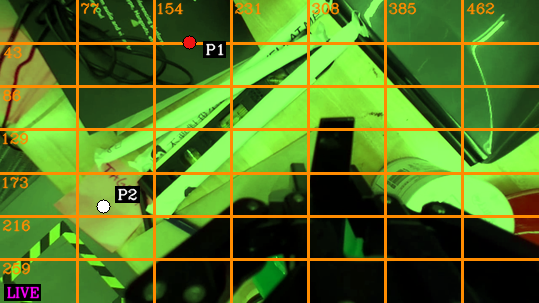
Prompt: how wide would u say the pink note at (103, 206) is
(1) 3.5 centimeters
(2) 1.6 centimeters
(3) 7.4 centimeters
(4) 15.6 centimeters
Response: 3

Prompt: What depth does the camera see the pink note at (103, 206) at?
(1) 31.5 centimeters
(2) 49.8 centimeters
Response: 1

